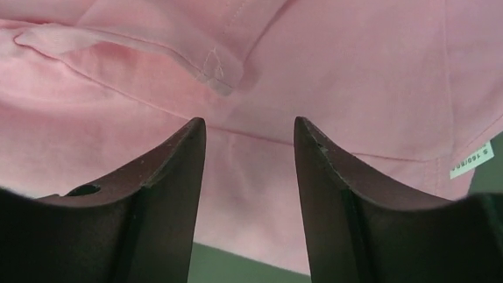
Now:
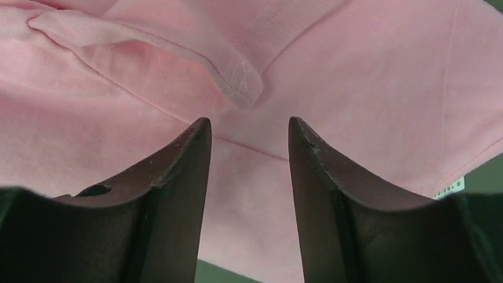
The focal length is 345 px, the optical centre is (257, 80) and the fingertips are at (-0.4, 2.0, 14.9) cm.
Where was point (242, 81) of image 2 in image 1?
[217, 68]
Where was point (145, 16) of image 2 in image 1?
[112, 18]
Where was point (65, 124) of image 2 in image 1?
[69, 129]
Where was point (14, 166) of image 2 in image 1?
[27, 170]
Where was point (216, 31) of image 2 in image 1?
[184, 23]
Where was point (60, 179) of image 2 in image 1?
[66, 178]
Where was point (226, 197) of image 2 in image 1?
[225, 184]
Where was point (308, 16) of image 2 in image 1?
out of view
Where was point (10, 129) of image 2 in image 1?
[23, 138]
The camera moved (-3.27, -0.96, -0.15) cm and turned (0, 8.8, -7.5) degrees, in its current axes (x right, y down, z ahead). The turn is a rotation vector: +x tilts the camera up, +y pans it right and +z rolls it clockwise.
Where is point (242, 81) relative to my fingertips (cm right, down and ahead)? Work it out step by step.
Same point in image 1: (217, 68)
Lens distortion: small
With the camera's turn undone = (217, 68) rotated by (0, -8.8, 7.5) degrees = (164, 59)
Disparity in x = 164 - 242 = -78 px
Pixels from centre = 164 - 257 = -93 px
Depth = (focal length · move right - pixels from centre · move ahead) / disparity = (345 · (-3.27) - (-93) · (-0.15)) / (-78) = (-1128.15 - 13.95) / (-78) = -1142.1 / (-78) = 14.6 cm
Right of the camera = (x - centre x) · depth / focal length = (242 - 257) · 14.6 / 345 = -0.6 cm
Down from the camera = (y - centre y) · depth / focal length = (81 - 80) · 14.6 / 345 = 0.0 cm
Offset = (right, down, depth) - fingertips = (-0.6, 0.0, 14.6) - (-0.4, 2.0, 14.9) = (-0.2, -2.0, -0.3) cm
Between the fingers? maybe
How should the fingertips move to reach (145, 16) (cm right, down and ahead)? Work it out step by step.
Same point in image 1: (112, 18)
Lens distortion: small
With the camera's turn undone = (112, 18) rotated by (0, -8.8, 7.5) degrees = (55, -10)
Disparity in x = 55 - 145 = -90 px
Pixels from centre = 55 - 257 = -202 px
Depth = (focal length · move right - pixels from centre · move ahead) / disparity = (345 · (-3.27) - (-202) · (-0.15)) / (-90) = (-1128.15 - 30.3) / (-90) = -1158.45 / (-90) = 12.9 cm
Right of the camera = (x - centre x) · depth / focal length = (145 - 257) · 12.9 / 345 = -4.2 cm
Down from the camera = (y - centre y) · depth / focal length = (16 - 80) · 12.9 / 345 = -2.4 cm
Offset = (right, down, depth) - fingertips = (-4.2, -2.4, 12.9) - (-0.4, 2.0, 14.9) = (-3.8, -4.4, -2.0) cm
Between the fingers? no
